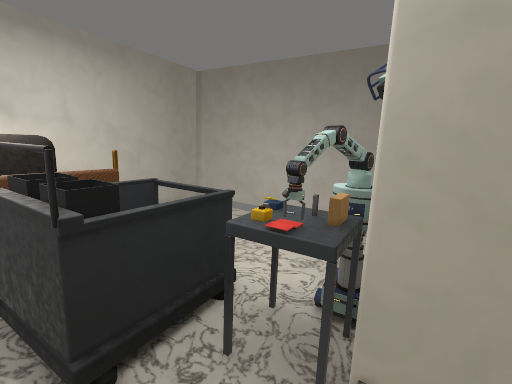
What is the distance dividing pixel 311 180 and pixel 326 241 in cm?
359.0

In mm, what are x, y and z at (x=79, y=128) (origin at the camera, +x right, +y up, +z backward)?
(-2568, 924, -3878)

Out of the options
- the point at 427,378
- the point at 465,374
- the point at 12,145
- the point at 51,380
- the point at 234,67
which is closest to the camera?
the point at 465,374

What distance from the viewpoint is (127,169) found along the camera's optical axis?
4595mm

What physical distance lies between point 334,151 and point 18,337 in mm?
4214

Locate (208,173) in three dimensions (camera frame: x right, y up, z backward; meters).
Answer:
(-1.057, 0.412, -5.934)

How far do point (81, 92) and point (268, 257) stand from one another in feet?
11.593

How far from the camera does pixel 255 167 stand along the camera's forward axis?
526.4cm

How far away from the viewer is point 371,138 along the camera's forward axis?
4090 mm

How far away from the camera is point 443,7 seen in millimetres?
879

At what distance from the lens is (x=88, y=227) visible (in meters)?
1.202

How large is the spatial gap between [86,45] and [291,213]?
4094 millimetres

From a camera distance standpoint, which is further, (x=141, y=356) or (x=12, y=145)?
(x=141, y=356)

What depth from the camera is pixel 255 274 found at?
8.373 ft

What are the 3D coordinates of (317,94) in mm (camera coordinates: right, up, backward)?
(1023, 1621, -4432)

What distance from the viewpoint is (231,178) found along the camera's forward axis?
5614mm

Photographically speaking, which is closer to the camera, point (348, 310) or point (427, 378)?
point (427, 378)

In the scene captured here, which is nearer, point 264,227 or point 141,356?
point 264,227

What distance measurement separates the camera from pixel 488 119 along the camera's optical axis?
0.858 meters

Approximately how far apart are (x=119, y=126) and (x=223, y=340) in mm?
3989

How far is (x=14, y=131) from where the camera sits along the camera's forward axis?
128.73 inches

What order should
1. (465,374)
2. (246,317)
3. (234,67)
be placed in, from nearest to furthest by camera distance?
1. (465,374)
2. (246,317)
3. (234,67)

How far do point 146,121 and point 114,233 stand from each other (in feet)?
12.997
